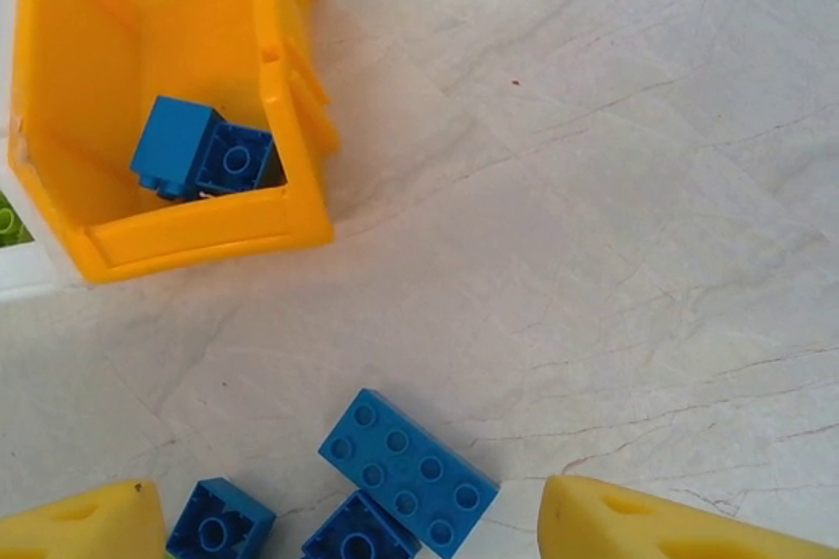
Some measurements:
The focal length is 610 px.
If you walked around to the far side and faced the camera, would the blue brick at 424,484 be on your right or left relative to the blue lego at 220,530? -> Left.
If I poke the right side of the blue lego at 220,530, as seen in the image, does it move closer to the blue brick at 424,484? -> No.
